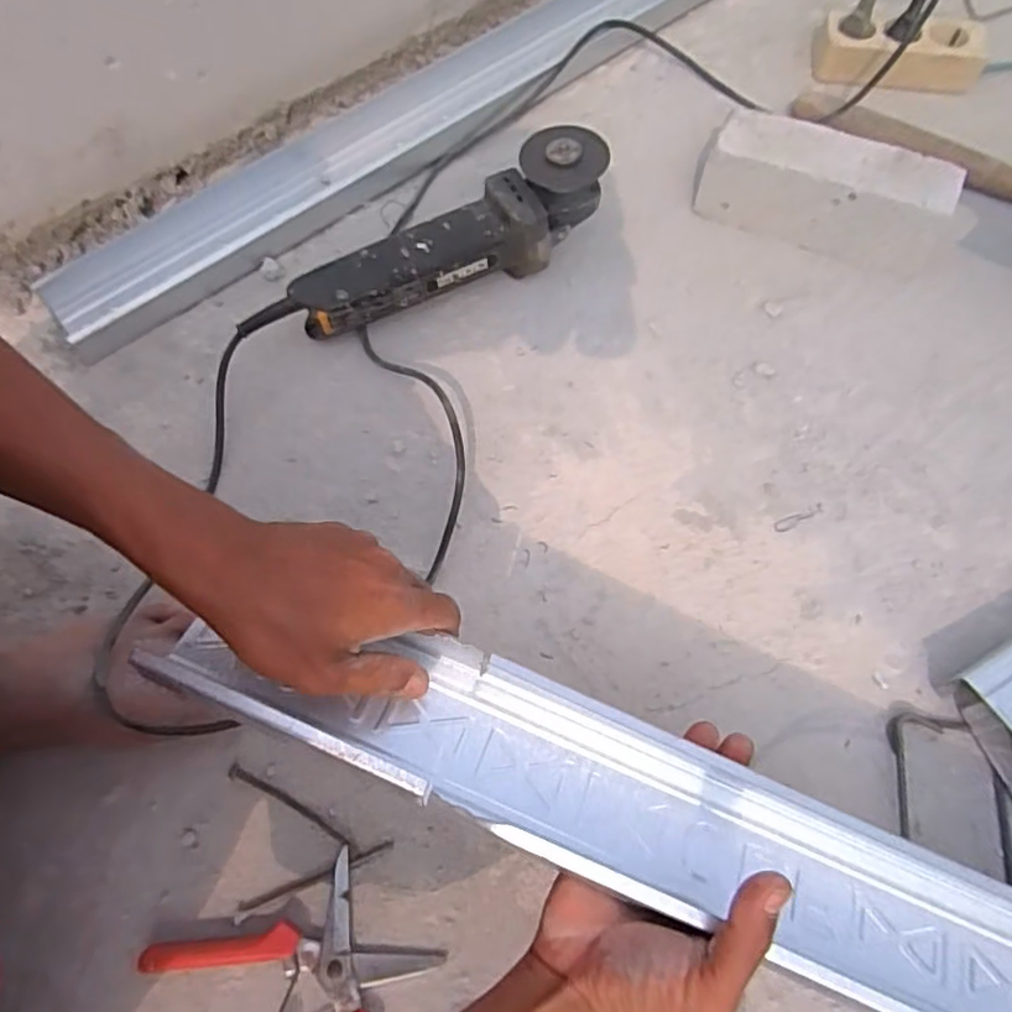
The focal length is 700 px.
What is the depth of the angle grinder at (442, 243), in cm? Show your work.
Opposite edges: (305, 333), (609, 149)
Physical size: about 29.3 cm
Size in pixels = sqrt((609 - 305)^2 + (333 - 149)^2) = 355 px
Depth = focal length * physical size / size in pixels = 700 * 29.3 / 355 = 57.8 cm
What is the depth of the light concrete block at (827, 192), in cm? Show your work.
Opposite edges: (700, 154), (956, 230)
Physical size: about 23.3 cm
Size in pixels = sqrt((956 - 700)^2 + (230 - 154)^2) = 267 px
Depth = focal length * physical size / size in pixels = 700 * 23.3 / 267 = 61.1 cm
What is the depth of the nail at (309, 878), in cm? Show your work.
Opposite edges: (240, 911), (393, 842)
Physical size: about 10.3 cm
Size in pixels = sqrt((393 - 240)^2 + (911 - 842)^2) = 168 px
Depth = focal length * physical size / size in pixels = 700 * 10.3 / 168 = 42.9 cm
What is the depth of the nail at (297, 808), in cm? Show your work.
Opposite edges: (231, 765), (359, 855)
Physical size: about 10.0 cm
Size in pixels = sqrt((359 - 231)^2 + (855 - 765)^2) = 156 px
Depth = focal length * physical size / size in pixels = 700 * 10.0 / 156 = 44.9 cm
